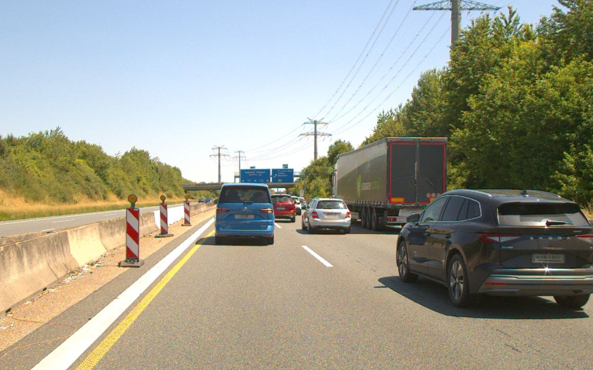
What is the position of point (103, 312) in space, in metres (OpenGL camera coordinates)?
(-2.49, -1.57, -8.46)

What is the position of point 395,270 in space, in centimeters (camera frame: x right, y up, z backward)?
(202, -167, -1363)

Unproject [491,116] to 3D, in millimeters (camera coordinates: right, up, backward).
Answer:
(11638, 3937, -40213)

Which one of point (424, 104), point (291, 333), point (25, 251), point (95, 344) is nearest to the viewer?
point (95, 344)

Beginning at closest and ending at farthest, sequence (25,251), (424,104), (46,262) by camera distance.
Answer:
(25,251) → (46,262) → (424,104)

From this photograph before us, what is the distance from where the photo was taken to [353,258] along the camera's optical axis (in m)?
16.3

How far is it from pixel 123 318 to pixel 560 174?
28.4 metres

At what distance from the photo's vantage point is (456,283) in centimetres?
955

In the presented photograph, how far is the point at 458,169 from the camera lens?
45.6m

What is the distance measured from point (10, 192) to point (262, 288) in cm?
7145

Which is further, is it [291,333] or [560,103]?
[560,103]

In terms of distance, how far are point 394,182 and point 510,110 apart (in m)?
13.0

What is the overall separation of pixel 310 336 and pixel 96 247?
399 inches

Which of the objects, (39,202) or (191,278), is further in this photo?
(39,202)

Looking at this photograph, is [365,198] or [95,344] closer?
[95,344]

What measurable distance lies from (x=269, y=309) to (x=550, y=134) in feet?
92.6

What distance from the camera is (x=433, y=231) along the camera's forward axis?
35.3 feet

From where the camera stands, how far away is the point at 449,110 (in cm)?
5623

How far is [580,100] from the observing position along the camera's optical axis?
33.2 m

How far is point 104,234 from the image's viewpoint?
17.6 metres

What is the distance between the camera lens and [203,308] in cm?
886

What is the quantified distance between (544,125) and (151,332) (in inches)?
1231

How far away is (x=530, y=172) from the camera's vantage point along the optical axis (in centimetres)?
3509
